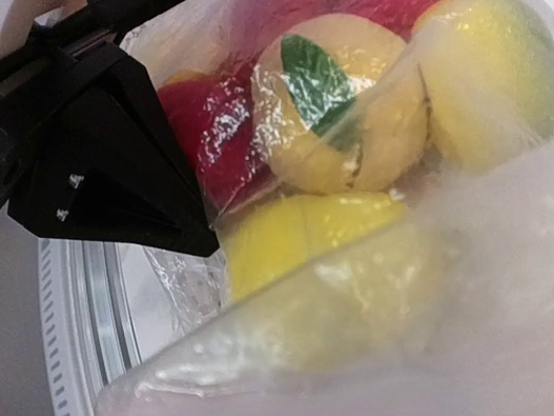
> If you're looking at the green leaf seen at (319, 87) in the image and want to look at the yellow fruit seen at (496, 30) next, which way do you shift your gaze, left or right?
Right
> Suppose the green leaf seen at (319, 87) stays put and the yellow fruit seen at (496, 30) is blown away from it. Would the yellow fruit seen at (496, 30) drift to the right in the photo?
Yes
